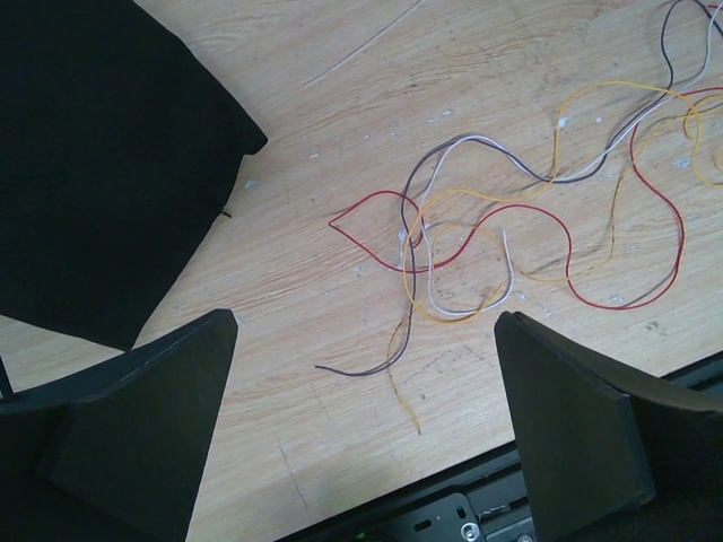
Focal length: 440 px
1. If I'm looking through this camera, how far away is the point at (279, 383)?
40.7 centimeters
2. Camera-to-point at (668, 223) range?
40.0 centimeters
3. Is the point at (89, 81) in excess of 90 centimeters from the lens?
no
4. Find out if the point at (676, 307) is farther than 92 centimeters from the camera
no
